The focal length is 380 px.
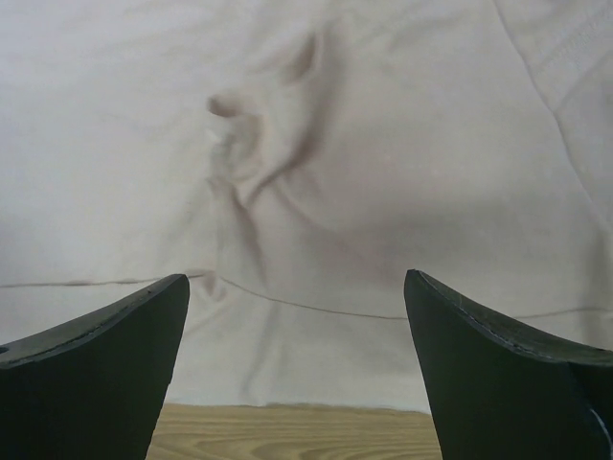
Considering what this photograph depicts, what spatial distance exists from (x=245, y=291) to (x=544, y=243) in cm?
16.7

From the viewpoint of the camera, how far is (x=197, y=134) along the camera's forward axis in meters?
0.225

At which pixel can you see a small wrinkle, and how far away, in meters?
(239, 153), 0.220 meters

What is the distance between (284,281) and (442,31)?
6.15 inches

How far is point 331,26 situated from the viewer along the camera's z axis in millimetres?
194

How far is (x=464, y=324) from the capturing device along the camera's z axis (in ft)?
0.308

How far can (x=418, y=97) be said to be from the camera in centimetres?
19.0

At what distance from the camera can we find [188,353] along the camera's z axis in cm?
25.7

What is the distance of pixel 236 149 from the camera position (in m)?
0.220

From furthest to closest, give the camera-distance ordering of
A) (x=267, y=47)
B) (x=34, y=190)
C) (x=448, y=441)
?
1. (x=34, y=190)
2. (x=267, y=47)
3. (x=448, y=441)

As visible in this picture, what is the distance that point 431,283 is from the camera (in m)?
0.127

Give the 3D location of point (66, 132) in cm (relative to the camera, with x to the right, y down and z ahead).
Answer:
(-16.1, -6.7, 24.9)

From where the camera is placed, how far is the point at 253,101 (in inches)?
8.36

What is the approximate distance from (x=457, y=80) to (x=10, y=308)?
0.355 metres

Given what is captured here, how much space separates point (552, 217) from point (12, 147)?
342mm

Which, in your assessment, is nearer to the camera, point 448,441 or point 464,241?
point 448,441

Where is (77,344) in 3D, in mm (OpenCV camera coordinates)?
(-49, 24, 80)

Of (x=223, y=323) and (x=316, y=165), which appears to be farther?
(x=223, y=323)
